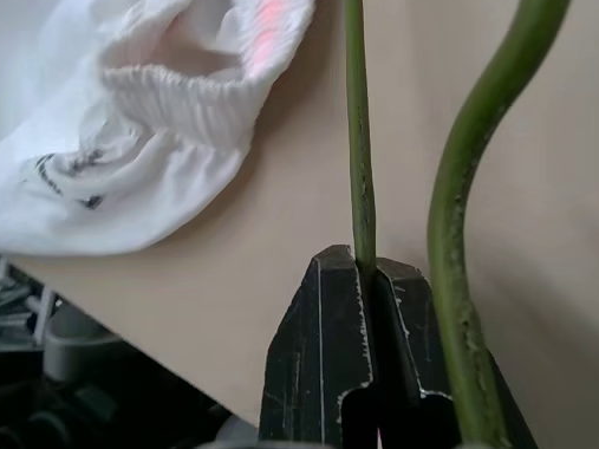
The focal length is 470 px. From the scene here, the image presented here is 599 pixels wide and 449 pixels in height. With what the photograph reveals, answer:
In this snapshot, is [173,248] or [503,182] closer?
[503,182]

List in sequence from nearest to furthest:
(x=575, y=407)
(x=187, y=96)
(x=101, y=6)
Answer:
(x=575, y=407), (x=187, y=96), (x=101, y=6)

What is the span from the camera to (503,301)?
10.2 cm

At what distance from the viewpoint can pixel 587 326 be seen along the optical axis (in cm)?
9.3

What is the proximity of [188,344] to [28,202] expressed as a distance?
3.45 inches

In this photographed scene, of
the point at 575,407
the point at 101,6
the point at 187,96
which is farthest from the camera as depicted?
the point at 101,6

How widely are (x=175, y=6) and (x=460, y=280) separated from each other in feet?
0.46

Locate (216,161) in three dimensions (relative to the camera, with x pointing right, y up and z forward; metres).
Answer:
(-0.026, 0.020, 0.151)

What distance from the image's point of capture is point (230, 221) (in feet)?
0.49

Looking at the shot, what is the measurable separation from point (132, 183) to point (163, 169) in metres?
0.01

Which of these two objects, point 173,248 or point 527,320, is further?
point 173,248

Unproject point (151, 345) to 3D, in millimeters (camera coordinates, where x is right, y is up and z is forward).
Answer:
(-53, -44, 169)

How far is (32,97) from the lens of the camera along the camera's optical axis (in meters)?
0.24

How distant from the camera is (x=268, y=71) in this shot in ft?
0.43

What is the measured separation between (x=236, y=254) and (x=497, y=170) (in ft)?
0.26

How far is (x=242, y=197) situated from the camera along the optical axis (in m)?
0.15

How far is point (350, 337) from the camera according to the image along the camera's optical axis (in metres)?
0.06

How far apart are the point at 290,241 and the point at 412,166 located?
0.04m

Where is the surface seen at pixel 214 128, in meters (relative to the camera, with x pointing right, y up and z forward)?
(-0.026, 0.029, 0.145)

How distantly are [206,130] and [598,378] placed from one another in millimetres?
120

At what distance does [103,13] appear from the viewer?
0.632ft

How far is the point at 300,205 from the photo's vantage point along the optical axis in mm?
134
